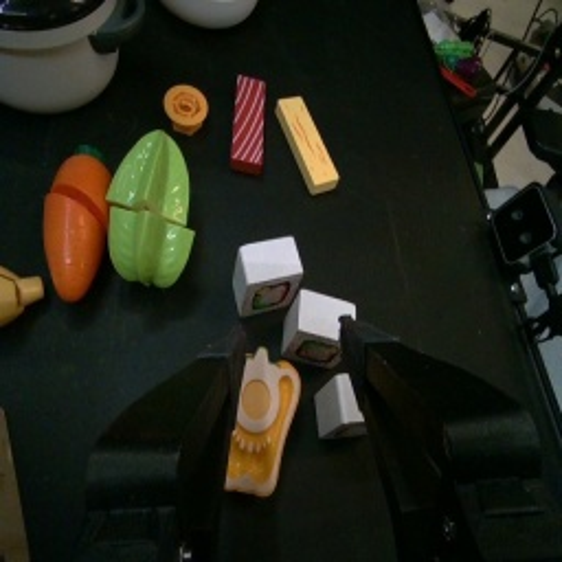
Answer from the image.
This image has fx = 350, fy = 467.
### Pixel [429, 145] and pixel [34, 495]: which one is nearer to the camera?
[A] pixel [429, 145]
[B] pixel [34, 495]
B

### Okay, how far behind pixel [501, 536] does pixel [231, 257] sit?
[A] 23 centimetres
[B] 95 centimetres
[C] 193 centimetres
[D] 47 centimetres
A

### How much distance separates the camera from pixel [240, 77]?
[A] 33 centimetres
[B] 19 centimetres
[C] 55 centimetres
[D] 93 centimetres
A

### camera to pixel [145, 347] distance pls
[A] 11 centimetres
[B] 24 centimetres
[C] 16 centimetres
B

### camera to pixel [141, 227] distance pls
[A] 10 centimetres
[B] 21 centimetres
B

